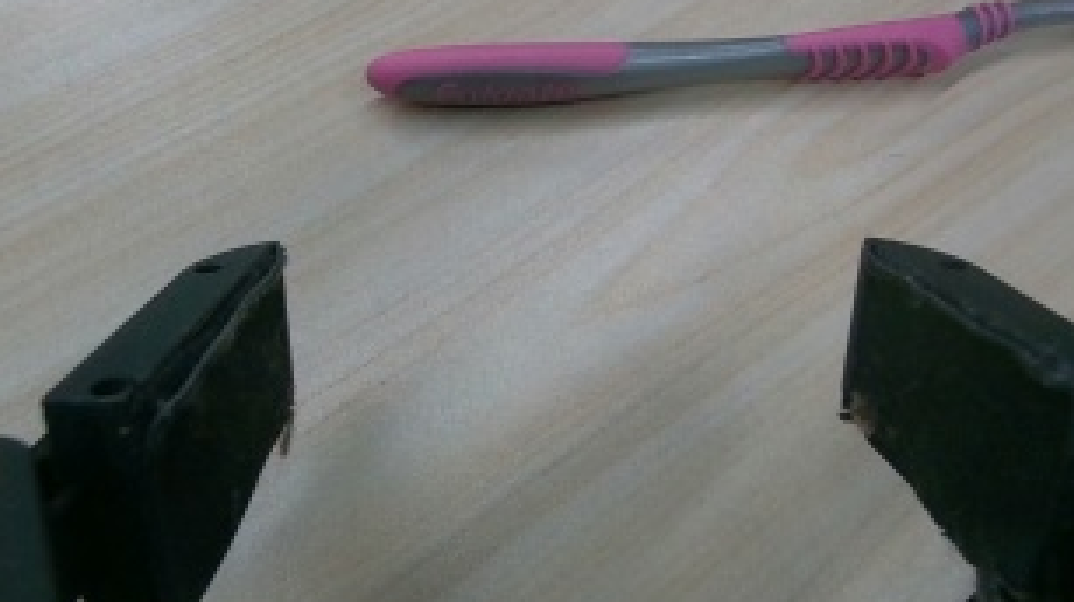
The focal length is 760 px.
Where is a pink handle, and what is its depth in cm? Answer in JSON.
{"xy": [900, 47], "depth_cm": 15.0}
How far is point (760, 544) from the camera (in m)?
0.115
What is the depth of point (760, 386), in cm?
12.6
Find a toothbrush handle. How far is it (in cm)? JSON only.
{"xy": [498, 75], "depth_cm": 14.3}
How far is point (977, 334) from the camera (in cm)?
7.3
